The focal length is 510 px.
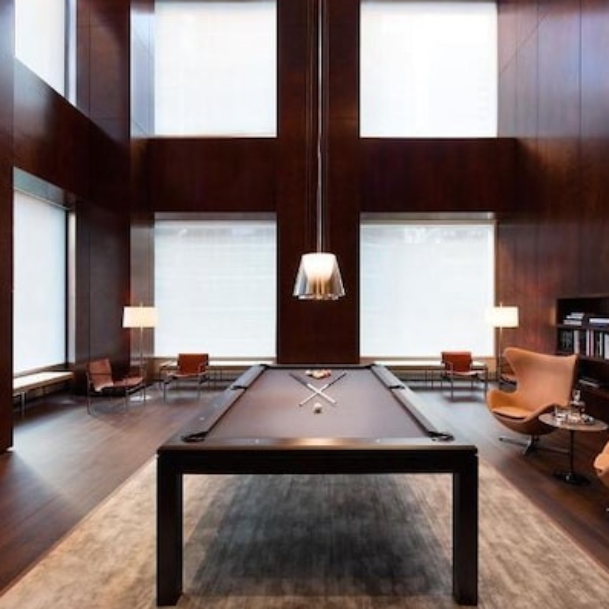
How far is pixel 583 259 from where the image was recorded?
589 cm

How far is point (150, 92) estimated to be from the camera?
27.5 ft

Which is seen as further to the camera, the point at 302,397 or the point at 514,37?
the point at 514,37

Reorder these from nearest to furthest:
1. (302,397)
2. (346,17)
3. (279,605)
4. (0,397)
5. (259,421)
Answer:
(279,605)
(259,421)
(302,397)
(0,397)
(346,17)

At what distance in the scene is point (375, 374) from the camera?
4.88 meters

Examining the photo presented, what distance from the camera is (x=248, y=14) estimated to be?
28.2ft

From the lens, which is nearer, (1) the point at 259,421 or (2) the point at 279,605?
(2) the point at 279,605

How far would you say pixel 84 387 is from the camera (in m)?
7.61

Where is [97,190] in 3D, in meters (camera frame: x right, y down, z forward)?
(-3.02, -1.68, 7.50)

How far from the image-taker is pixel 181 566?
98.3 inches

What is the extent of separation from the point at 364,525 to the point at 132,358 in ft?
17.7

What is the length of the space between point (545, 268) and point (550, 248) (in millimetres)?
285

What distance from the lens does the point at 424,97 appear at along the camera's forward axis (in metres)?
8.61

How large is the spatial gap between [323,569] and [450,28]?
8842 millimetres

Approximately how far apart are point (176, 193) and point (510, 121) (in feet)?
18.0

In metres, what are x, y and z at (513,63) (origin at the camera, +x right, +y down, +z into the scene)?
(3.28, -3.78, 7.80)

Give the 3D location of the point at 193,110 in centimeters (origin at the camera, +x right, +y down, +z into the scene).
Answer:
(-187, -329, 862)

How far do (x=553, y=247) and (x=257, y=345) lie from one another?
15.9ft

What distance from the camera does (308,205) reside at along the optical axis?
7.53m

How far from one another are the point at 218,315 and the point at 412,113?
4804 mm

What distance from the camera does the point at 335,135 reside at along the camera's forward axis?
7.51 metres

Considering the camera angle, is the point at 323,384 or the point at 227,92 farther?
the point at 227,92

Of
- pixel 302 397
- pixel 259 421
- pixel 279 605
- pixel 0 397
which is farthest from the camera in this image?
pixel 0 397
